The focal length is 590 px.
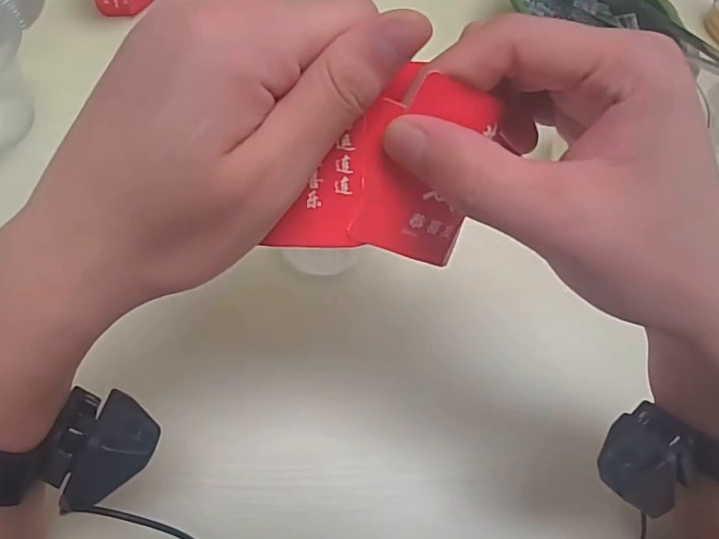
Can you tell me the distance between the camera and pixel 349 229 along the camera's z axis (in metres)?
0.189

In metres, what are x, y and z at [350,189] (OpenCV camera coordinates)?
(-0.003, -0.025, 0.184)

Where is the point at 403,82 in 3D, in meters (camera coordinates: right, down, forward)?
(0.014, -0.057, 0.174)

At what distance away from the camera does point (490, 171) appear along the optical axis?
0.522 ft

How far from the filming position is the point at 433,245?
200mm

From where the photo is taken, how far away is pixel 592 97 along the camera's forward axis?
0.160 m

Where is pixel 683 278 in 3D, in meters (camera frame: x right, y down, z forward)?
(0.099, 0.002, 0.160)

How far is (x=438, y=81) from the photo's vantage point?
0.167 meters

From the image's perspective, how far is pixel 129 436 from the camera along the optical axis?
223mm

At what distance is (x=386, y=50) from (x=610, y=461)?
186 mm

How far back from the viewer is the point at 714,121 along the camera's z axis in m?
0.468

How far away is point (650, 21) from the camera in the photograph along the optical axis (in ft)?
1.555

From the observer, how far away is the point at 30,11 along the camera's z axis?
45.3 cm
